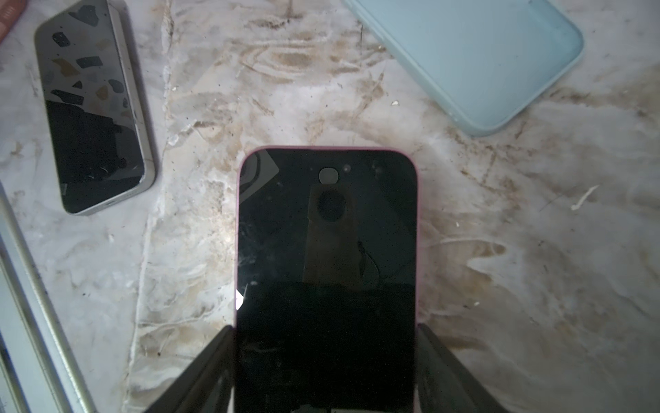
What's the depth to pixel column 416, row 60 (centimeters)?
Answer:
14.2 cm, roughly.
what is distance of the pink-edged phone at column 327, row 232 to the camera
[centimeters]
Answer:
The pink-edged phone at column 327, row 232 sits about 9.3 cm away.
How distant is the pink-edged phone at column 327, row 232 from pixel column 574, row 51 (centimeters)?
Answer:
Roughly 17.0 cm in a straight line.
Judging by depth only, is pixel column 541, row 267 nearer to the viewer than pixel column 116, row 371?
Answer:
yes
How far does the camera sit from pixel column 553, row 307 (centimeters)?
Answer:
Approximately 11.9 cm.
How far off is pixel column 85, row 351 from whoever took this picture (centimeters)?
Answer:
Approximately 15.6 cm.
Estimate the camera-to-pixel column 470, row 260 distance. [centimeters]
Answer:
Close to 12.7 cm.
